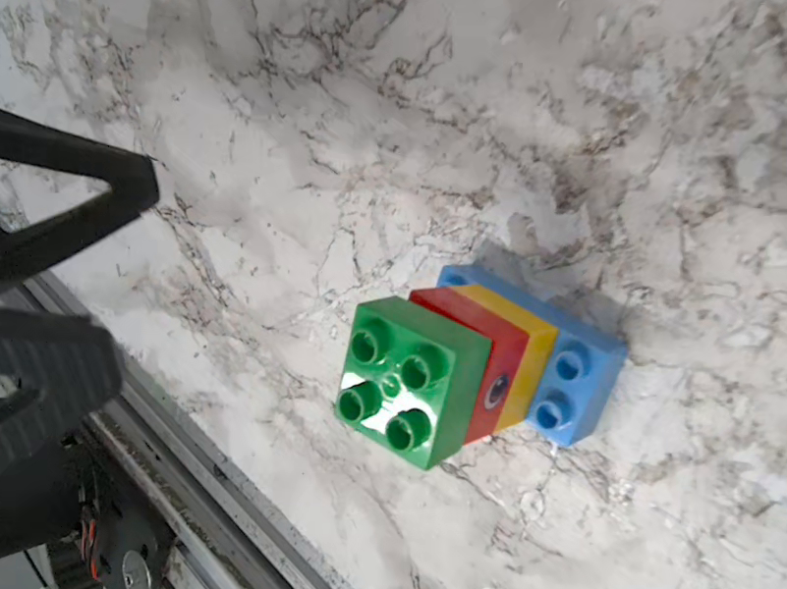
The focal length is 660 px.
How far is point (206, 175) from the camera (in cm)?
34.4
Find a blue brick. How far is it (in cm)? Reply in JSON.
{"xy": [588, 360], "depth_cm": 20.0}
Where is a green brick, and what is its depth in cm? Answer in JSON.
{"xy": [417, 356], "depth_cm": 16.4}
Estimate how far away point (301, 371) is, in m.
0.310
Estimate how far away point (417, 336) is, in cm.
16.6
